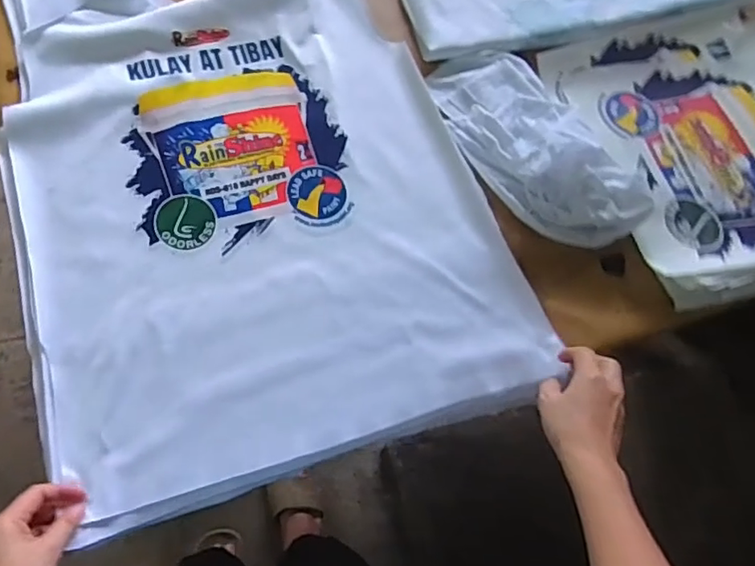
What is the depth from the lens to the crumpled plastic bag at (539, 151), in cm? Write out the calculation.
Opposite edges: (444, 63), (622, 239)
Real span across the line of sight ≈ 31.8 cm
Span in pixels = √((622 - 444)² + (239 - 63)²) = 250 px
Focal length ≈ 560 px
Depth = focal length · real span / span in pixels = 560 · 31.8 / 250 = 71.2 cm
